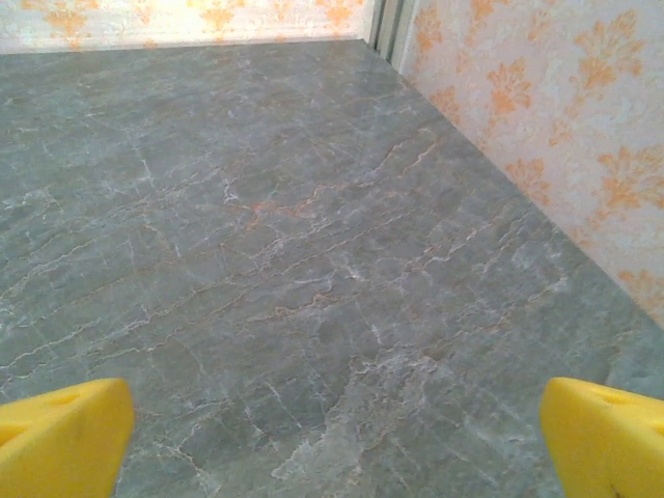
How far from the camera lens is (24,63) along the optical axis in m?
0.362

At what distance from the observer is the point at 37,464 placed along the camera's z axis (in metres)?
0.066

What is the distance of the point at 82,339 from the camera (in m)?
0.197

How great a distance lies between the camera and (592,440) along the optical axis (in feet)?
0.250

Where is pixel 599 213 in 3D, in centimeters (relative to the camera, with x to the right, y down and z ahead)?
(21.0, -2.6, 32.1)

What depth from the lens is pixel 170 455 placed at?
16.8cm

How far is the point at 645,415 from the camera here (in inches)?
2.82

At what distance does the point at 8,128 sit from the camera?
0.298 meters

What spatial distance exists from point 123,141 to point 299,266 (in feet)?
0.576

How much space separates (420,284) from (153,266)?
6.21 inches

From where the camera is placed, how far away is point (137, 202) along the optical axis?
0.263 m

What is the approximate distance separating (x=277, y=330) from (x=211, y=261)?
60 mm

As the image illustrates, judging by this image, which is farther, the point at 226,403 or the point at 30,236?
the point at 30,236

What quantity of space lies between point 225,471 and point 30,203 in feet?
0.677

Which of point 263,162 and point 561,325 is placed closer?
point 561,325

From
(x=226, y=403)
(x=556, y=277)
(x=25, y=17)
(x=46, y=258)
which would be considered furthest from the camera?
(x=25, y=17)

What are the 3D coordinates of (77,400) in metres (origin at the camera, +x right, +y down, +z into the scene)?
(-0.050, 0.030, 0.078)

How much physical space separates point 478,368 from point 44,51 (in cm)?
46.5

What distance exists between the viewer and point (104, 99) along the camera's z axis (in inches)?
13.39

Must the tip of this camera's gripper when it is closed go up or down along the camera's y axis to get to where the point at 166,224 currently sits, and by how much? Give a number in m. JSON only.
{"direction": "up", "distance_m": 0.048}

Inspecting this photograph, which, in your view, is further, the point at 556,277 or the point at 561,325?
the point at 556,277

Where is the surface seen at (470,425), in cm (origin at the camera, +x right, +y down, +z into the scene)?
(6.4, 8.6, 19.3)

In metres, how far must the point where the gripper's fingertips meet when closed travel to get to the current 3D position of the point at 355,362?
0.117

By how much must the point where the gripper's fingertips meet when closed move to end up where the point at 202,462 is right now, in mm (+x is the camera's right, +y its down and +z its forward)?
(-56, 55, 75)

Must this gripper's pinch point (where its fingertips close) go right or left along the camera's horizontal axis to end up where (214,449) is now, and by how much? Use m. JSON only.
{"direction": "left", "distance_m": 0.052}

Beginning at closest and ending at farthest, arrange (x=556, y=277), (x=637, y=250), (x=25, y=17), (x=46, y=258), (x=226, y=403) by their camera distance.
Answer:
(x=226, y=403), (x=46, y=258), (x=556, y=277), (x=637, y=250), (x=25, y=17)

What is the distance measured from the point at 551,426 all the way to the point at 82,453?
0.098 meters
